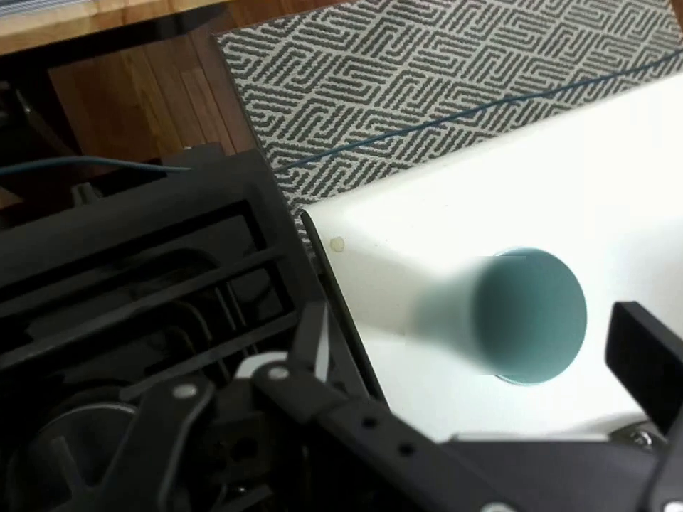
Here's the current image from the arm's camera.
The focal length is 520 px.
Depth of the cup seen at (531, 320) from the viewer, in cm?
Maybe 38 centimetres.
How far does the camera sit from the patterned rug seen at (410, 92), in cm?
It's roughly 153 centimetres from the lens.
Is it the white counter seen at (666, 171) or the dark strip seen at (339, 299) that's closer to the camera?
The dark strip sits closer.
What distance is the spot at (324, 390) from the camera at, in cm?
11 centimetres from the camera.
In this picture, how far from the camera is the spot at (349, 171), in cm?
I'd estimate 146 centimetres.
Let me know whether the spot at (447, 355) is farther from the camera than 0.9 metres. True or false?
false
